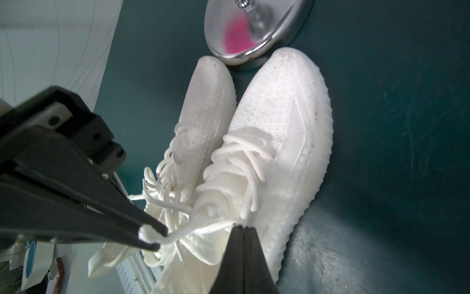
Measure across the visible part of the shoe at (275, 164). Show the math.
Actual size ≈ 15.9 cm
Opposite edges: (202, 261), (328, 95)
Apparent size = √((328 − 202)² + (261 − 95)²) = 208 px
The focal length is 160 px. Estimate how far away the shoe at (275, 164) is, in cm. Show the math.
Depth = focal length × actual size ÷ apparent size = 160 × 15.9 ÷ 208 = 12.2 cm
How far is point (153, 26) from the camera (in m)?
0.37
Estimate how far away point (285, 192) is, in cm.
13.4
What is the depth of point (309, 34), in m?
0.18
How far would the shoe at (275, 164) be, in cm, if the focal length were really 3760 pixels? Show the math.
Depth = focal length × actual size ÷ apparent size = 3760 × 15.9 ÷ 208 = 287.4 cm
